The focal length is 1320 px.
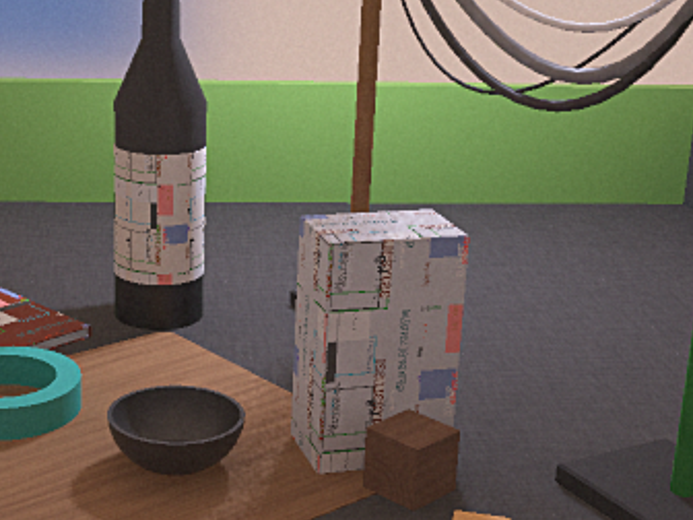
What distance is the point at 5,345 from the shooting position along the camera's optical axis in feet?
3.327

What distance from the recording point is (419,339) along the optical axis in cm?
85.4

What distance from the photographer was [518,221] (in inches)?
56.99

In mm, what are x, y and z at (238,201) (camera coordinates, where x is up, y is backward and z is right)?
(66, -1466, -121)

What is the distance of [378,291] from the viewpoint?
834 millimetres

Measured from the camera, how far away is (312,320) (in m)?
0.853

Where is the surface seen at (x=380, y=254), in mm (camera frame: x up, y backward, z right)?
(3, -826, 21)

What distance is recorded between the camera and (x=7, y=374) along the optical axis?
96.2 centimetres

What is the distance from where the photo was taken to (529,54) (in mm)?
913

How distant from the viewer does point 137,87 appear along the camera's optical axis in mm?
1036

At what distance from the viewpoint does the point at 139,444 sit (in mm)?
818
